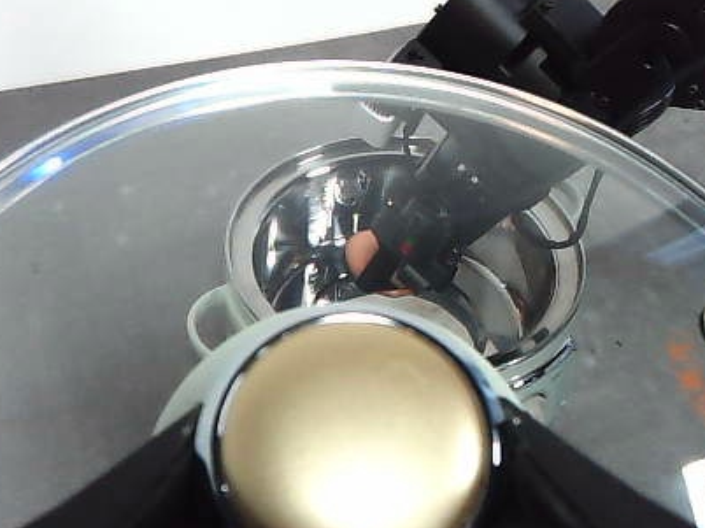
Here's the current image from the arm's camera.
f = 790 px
- Can you tell how far pixel (x=265, y=328) is from the camera (millimeters)?
- 113 millimeters
- For this image, determine the depth of pixel (x=479, y=211). Use millimeters.
- 269 millimeters
- What's the camera depth reading for pixel (x=549, y=176) (millimeters)?
- 239 millimeters
- Which is closer: pixel (x=704, y=58), pixel (x=13, y=109)?
- Pixel (x=704, y=58)
- How far is it from pixel (x=13, y=109) over to pixel (x=704, y=58) (millimeters)?
- 707 millimeters
- Need the farther of pixel (x=500, y=65) and pixel (x=6, y=41) from the camera.
- Pixel (x=6, y=41)
- how far between pixel (x=549, y=176) and pixel (x=479, y=211)
Use millimeters.
- 35 millimeters
